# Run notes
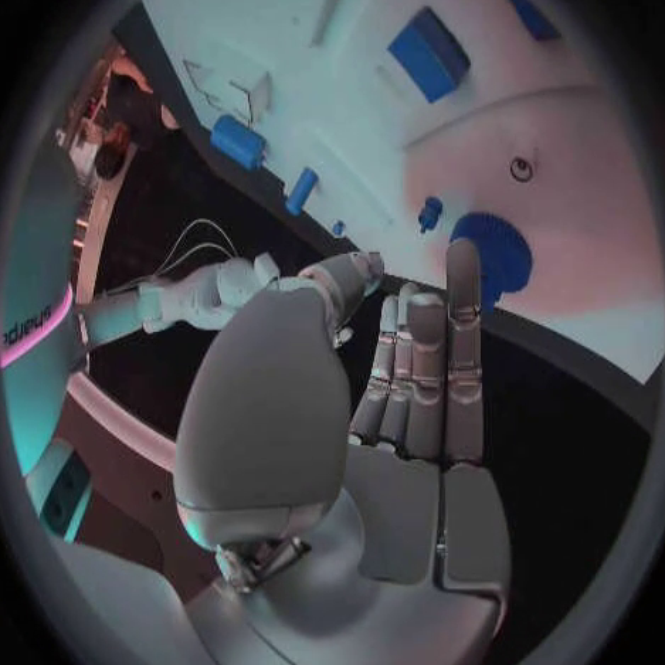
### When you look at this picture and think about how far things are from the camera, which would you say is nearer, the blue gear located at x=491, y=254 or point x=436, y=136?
point x=436, y=136

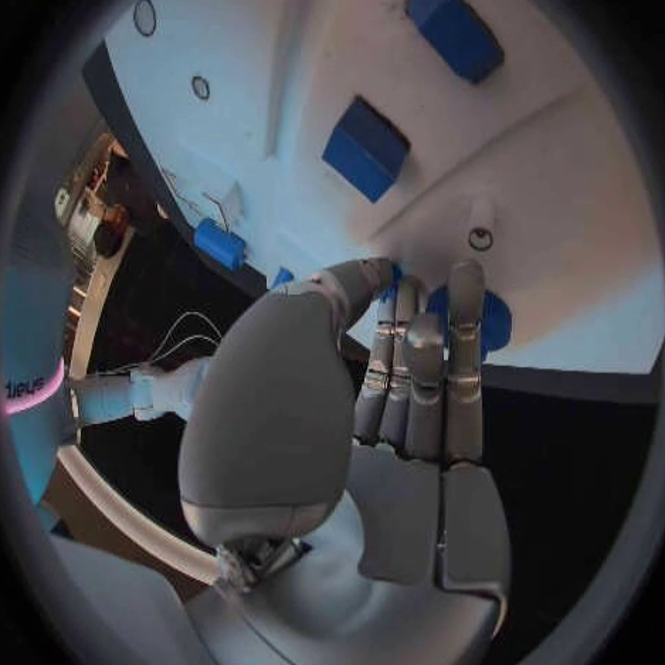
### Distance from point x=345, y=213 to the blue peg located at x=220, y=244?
168 mm

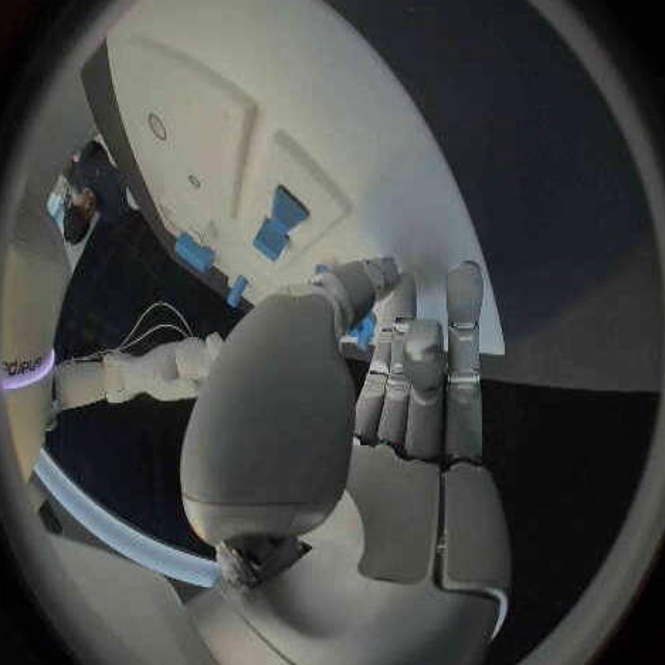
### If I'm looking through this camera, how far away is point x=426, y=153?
61 mm

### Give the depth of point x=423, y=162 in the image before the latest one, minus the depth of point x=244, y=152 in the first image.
-110 mm

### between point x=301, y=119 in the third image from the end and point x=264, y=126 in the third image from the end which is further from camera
point x=264, y=126 in the third image from the end

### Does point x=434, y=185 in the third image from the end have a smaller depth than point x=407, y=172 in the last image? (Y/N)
N

